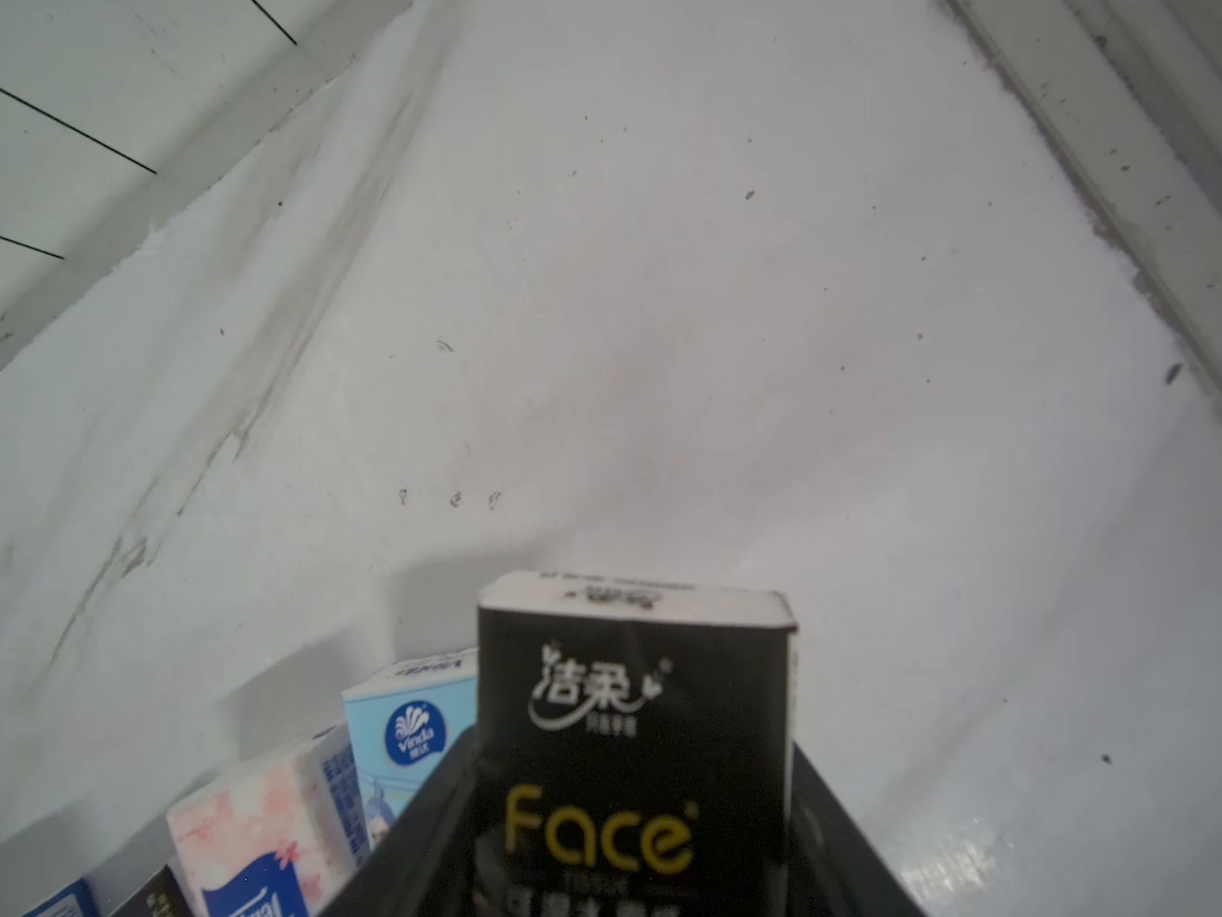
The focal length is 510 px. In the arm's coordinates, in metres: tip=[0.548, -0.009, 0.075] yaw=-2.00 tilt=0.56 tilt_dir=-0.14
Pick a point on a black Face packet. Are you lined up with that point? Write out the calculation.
Black Face packet: at (632, 714)
Where the gripper would land: (628, 751)
Error right in the picture ≈ 0.006 m
Error up in the picture ≈ 0.017 m
Picture right, in the arm's axes = (cos(yaw), sin(yaw)) = (cos(-2.00), sin(-2.00)) = (-0.416, -0.909)
Picture up, in the arm's axes = (-sin(yaw), cos(yaw)) = (0.909, -0.416)
Move = error right × picture right + error up × picture up = 0.006 × (-0.416, -0.909) + 0.017 × (0.909, -0.416) = (0.013, -0.013) m
New position = tip + move = (0.548, -0.009) + (0.013, -0.013) = (0.561, -0.022) m
Length of the move = √(0.013² + (-0.013)²) = 0.018 m
Lined up (within 0.02 m)? 0.018 < 0.02, so yes
